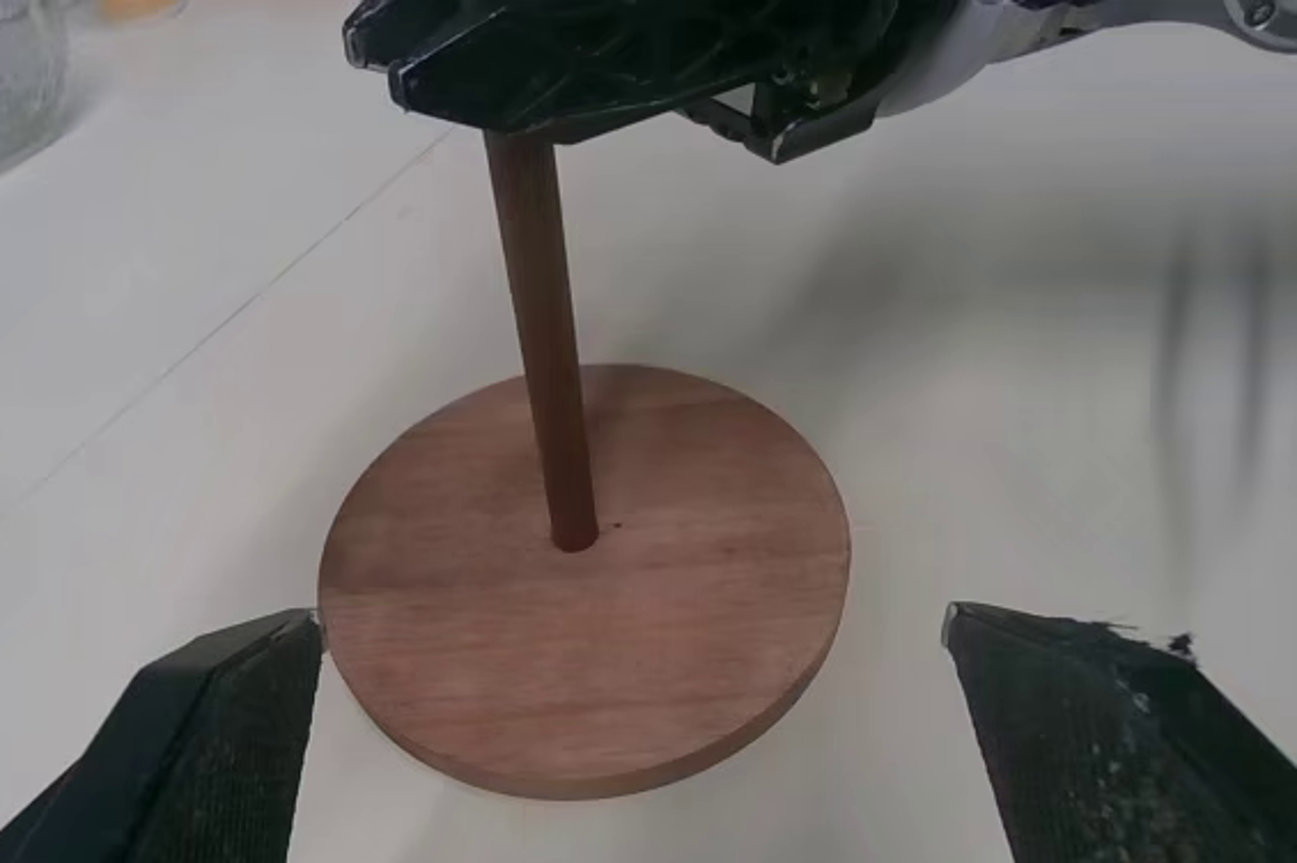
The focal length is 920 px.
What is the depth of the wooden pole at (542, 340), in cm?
18.1
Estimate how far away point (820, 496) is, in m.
0.236
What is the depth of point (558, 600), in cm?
22.6
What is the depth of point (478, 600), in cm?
22.9
